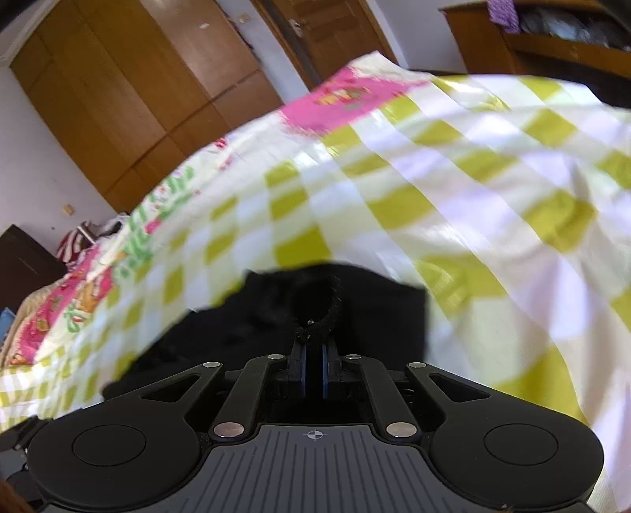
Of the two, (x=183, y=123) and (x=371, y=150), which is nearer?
(x=371, y=150)

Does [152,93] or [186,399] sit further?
[152,93]

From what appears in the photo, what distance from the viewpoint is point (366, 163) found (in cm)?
36.2

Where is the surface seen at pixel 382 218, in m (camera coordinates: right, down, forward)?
(0.062, -0.051, 0.269)

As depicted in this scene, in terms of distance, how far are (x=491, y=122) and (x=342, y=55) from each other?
2.40 metres

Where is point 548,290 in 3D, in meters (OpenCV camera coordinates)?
(0.154, 0.012, 0.151)

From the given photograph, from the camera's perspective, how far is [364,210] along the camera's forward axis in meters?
0.29

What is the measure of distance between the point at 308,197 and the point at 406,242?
0.533 ft

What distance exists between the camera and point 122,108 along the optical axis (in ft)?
5.18

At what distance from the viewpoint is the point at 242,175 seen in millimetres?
502

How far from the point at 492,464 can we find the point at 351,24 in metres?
2.87

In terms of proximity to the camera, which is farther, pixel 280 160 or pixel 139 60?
pixel 139 60

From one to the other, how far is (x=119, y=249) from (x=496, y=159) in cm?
104.8

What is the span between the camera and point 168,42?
4.527 ft

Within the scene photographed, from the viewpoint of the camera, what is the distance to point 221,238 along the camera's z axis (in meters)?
0.41

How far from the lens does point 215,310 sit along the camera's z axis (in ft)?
1.02

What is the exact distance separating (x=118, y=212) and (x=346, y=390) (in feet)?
8.84

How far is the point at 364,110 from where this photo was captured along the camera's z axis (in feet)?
1.44

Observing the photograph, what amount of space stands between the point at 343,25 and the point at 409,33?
57.4cm

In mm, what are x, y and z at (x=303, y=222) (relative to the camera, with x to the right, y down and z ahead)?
(-15, -55, 323)

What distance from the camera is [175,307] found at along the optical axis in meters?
0.39

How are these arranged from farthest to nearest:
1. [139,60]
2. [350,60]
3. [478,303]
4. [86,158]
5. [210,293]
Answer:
[350,60] > [86,158] > [139,60] > [210,293] > [478,303]

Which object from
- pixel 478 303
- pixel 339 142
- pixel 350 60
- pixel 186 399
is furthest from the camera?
pixel 350 60
